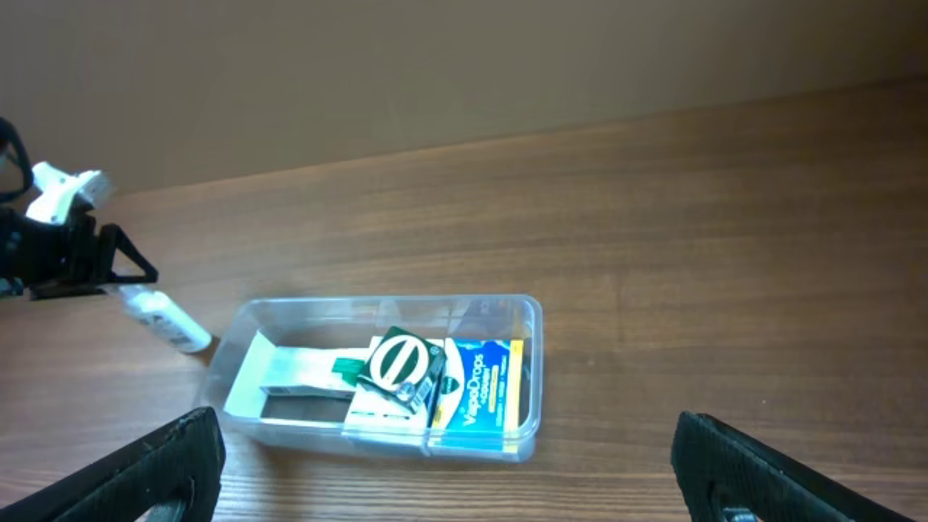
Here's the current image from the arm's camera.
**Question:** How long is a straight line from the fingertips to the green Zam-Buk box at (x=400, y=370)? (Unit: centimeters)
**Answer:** 35.0

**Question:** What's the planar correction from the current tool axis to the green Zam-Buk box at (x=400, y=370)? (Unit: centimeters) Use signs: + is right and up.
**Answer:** (-5.6, -20.2)

